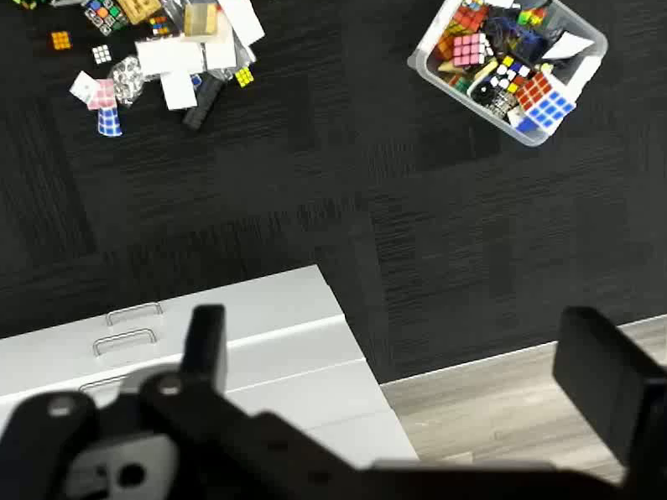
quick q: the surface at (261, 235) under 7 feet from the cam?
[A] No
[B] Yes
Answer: [B] Yes
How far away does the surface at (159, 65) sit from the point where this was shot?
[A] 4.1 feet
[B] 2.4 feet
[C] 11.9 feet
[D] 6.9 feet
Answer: [A] 4.1 feet
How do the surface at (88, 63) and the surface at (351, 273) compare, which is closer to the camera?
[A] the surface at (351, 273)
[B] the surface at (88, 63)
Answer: [B] the surface at (88, 63)
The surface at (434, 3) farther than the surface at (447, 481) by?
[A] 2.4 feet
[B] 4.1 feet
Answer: [B] 4.1 feet
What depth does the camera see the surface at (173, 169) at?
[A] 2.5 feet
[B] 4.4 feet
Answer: [B] 4.4 feet
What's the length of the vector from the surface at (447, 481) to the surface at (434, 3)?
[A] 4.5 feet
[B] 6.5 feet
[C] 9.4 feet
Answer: [A] 4.5 feet
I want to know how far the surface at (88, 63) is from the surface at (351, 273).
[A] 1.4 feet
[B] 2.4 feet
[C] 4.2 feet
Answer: [B] 2.4 feet
